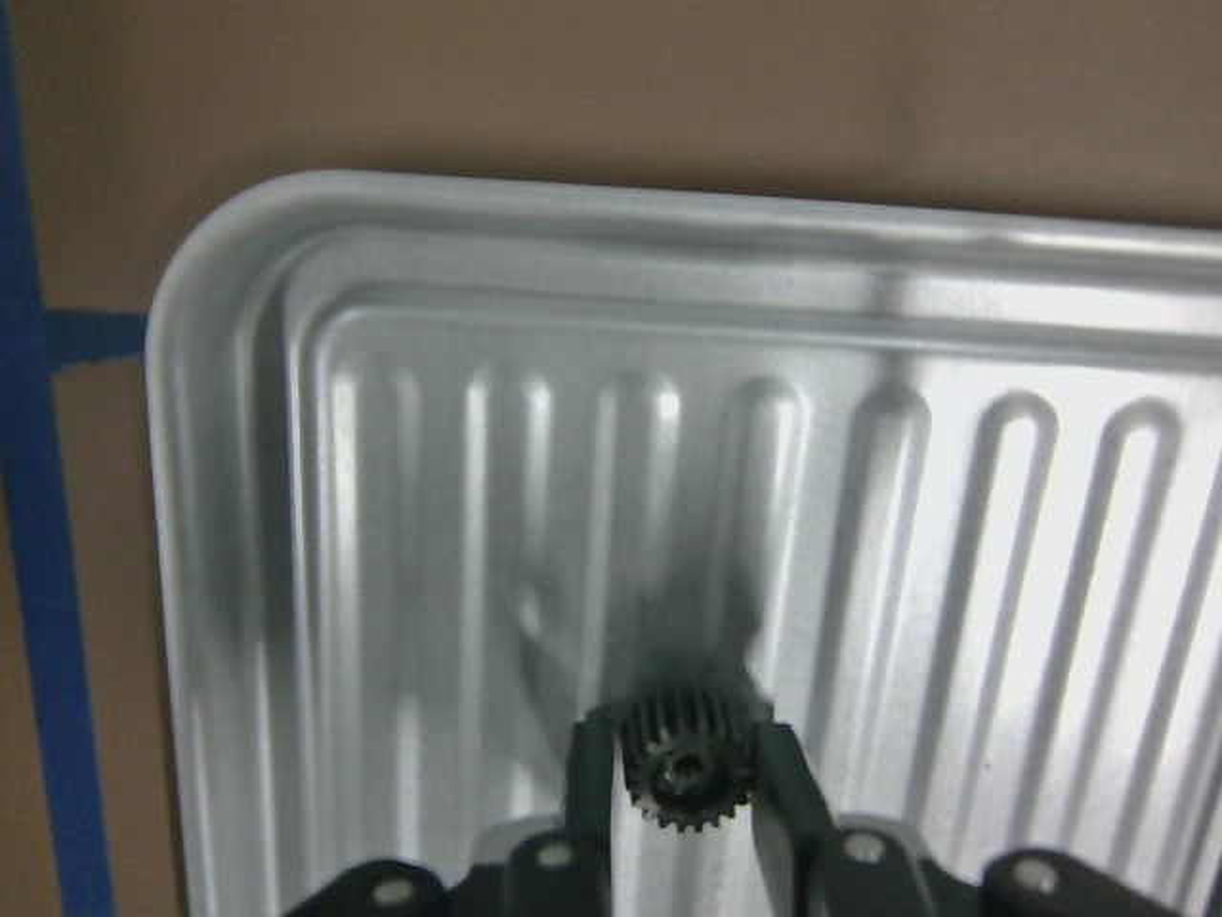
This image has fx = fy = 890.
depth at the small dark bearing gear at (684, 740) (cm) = 14
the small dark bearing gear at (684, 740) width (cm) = 2
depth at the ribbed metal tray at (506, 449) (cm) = 14
